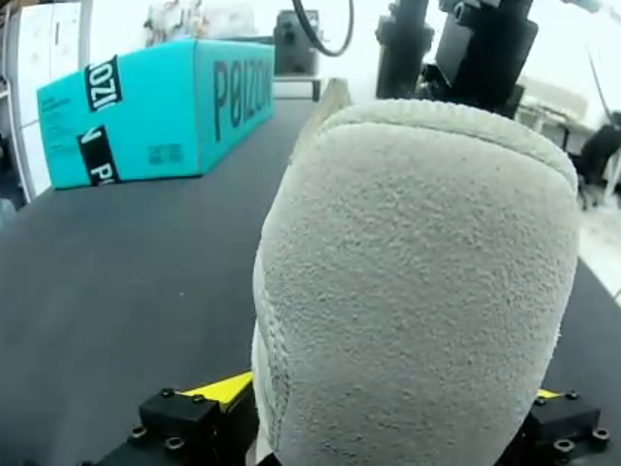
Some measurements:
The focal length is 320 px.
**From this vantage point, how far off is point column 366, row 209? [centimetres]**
5.6

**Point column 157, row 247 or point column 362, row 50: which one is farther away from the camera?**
point column 362, row 50

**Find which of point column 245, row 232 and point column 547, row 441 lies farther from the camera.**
point column 245, row 232

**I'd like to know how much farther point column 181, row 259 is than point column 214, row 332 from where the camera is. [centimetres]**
5.6

